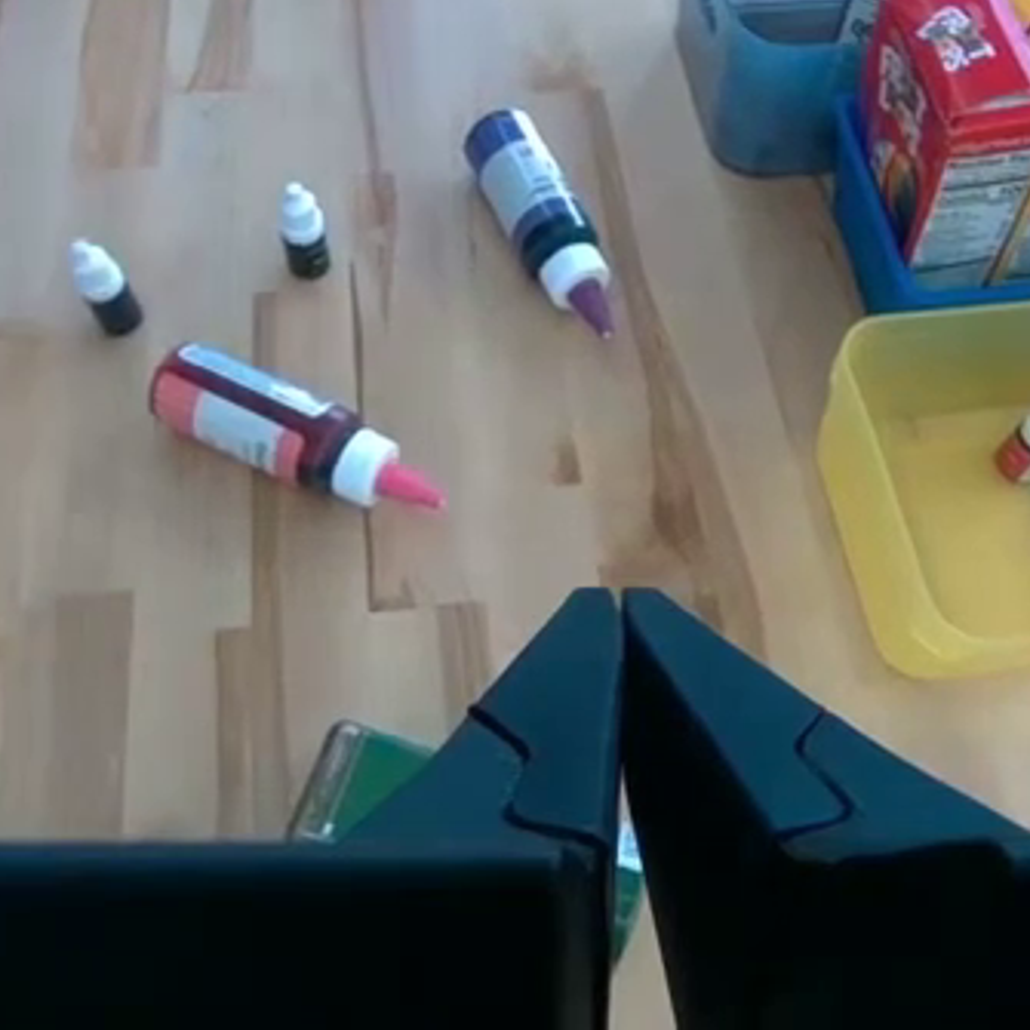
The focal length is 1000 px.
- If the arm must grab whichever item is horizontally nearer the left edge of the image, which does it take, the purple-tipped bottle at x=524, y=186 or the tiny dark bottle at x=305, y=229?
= the tiny dark bottle
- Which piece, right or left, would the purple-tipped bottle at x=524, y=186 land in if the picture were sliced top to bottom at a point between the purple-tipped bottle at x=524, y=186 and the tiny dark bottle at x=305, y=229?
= right
